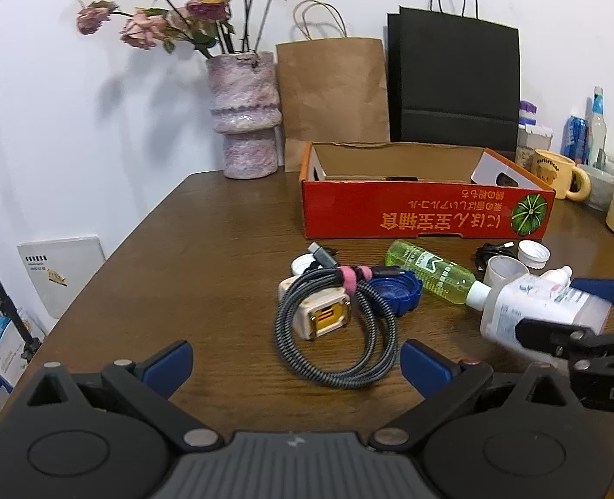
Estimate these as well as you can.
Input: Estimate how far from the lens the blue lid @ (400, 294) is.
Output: 25.3cm
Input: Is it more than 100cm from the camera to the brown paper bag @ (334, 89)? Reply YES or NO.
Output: NO
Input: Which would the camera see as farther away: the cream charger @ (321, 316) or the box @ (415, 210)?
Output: the box
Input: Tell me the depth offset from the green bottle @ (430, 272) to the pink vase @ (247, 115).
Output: 26.6cm
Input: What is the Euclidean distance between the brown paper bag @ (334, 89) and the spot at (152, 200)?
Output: 51.7cm
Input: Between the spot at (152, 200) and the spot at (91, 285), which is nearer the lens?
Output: the spot at (91, 285)
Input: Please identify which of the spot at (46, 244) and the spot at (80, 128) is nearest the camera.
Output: the spot at (80, 128)
